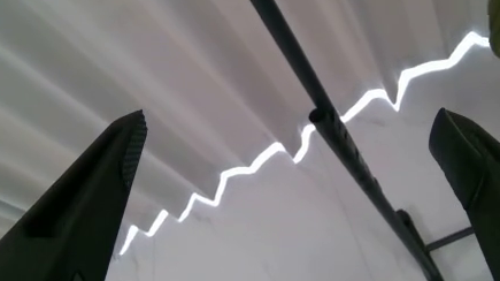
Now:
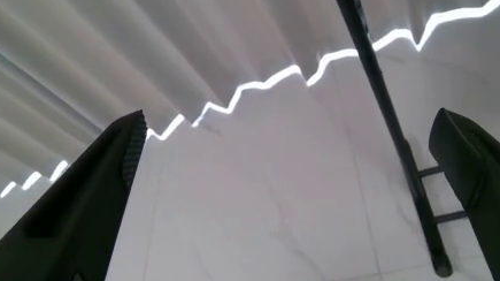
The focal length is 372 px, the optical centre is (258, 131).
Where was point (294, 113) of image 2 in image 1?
[284, 192]
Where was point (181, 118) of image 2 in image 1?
[165, 213]
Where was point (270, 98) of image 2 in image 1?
[258, 182]
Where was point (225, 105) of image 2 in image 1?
[211, 197]
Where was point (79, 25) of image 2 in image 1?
[46, 146]
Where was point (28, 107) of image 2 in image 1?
[1, 233]
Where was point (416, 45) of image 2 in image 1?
[393, 104]
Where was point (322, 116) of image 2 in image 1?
[313, 193]
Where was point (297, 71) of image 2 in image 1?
[280, 149]
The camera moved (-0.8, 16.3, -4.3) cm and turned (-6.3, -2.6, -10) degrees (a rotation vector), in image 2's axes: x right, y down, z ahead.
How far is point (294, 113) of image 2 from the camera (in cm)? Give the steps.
Match in image 1: (284, 192)
Lens distortion: small
With the camera's turn undone = (284, 192) rotated by (6.3, 2.6, 10) degrees = (293, 156)
Shift in y = 156 - 113 = 43 px
Pixels from centre = 156 - 131 = 25 px
Depth = (focal length * move down - pixels from centre * move ahead) / shift = (372 * 16.3 - 25 * (-4.3)) / 43 = (6063.6 - (-107.5)) / 43 = 6171.1 / 43 = 143.5 cm
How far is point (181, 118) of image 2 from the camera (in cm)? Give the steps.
Match in image 1: (165, 213)
Lens distortion: small
With the camera's turn undone = (165, 213) rotated by (6.3, 2.6, 10) degrees = (175, 155)
Shift in y = 155 - 118 = 37 px
Pixels from centre = 155 - 131 = 24 px
Depth = (focal length * move down - pixels from centre * move ahead) / shift = (372 * 16.3 - 24 * (-4.3)) / 37 = (6063.6 - (-103.2)) / 37 = 6166.8 / 37 = 166.7 cm
